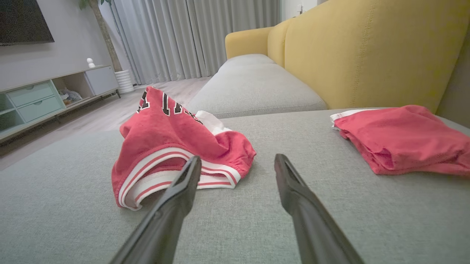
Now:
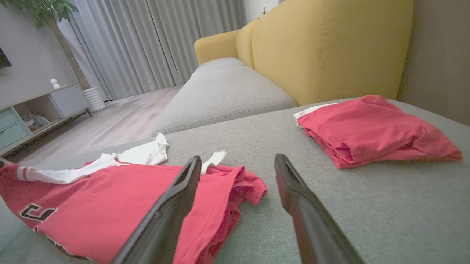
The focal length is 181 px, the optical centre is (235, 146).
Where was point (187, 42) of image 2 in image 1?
[218, 35]
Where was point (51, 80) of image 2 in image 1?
[87, 59]
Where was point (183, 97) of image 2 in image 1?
[213, 88]
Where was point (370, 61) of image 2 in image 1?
[413, 71]
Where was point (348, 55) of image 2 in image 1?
[391, 62]
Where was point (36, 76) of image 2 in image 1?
[74, 54]
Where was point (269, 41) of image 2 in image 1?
[305, 40]
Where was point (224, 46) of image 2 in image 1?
[254, 42]
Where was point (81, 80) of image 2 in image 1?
[114, 62]
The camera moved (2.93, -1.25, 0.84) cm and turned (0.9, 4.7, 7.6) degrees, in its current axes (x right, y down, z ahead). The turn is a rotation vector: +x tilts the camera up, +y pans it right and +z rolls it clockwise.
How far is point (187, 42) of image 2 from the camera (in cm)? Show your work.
Match in image 1: (218, 35)
Lens distortion: small
Without the rotation = (218, 35) rotated by (-0.9, -4.7, -7.6) degrees = (189, 42)
Shift in x = 189 - 187 = 2 px, too small to triangulate
Estimated depth ~ 321.7 cm
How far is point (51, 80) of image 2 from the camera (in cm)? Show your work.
Match in image 1: (87, 59)
Lens distortion: too large to triangulate
Estimated depth ~ 228.1 cm
